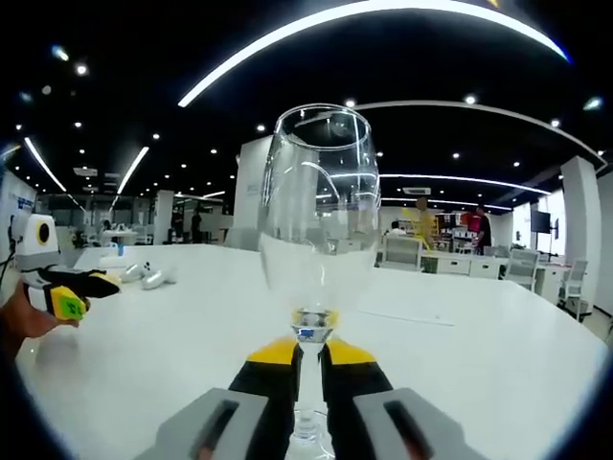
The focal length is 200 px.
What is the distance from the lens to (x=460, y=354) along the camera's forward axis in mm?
217

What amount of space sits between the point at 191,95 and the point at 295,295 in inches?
110.11

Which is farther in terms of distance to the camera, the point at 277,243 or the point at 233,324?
the point at 233,324

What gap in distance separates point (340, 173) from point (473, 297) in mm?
683

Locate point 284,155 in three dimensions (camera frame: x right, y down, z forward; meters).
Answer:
(-0.011, -0.042, 0.092)

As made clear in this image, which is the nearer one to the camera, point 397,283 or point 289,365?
point 289,365

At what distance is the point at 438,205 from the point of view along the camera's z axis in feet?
16.570

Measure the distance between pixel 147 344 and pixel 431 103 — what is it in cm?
307.4

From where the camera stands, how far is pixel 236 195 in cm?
318.1

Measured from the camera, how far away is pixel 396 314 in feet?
1.336

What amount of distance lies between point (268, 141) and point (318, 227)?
10.725ft

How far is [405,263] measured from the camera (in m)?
2.089

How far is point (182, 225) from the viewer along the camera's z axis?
20.105ft

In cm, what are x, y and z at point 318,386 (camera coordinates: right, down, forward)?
(1.1, 16.3, 18.9)

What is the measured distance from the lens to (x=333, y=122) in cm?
8.6

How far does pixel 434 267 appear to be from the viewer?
2.020 metres

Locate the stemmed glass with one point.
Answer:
(316, 216)
